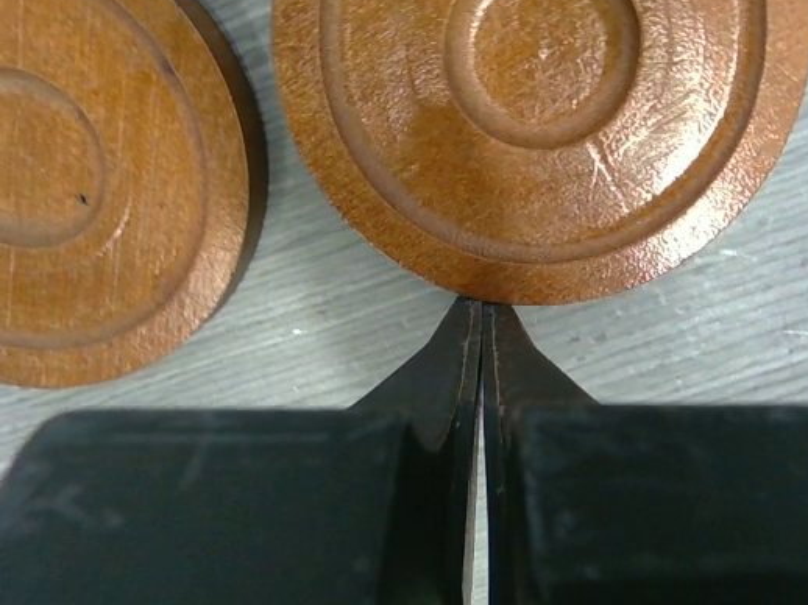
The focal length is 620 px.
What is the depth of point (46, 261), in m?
0.14
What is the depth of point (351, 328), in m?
0.15
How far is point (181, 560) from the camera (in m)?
0.03
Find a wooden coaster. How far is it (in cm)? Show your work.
Position in the image: (542, 58)
Edges: (279, 80), (805, 80)
Size in the image = 805 − 279 = 526 px
Actual size ≈ 10.6 cm
Depth = focal length × actual size / size in the image = 620 × 10.6 / 526 = 12.5 cm
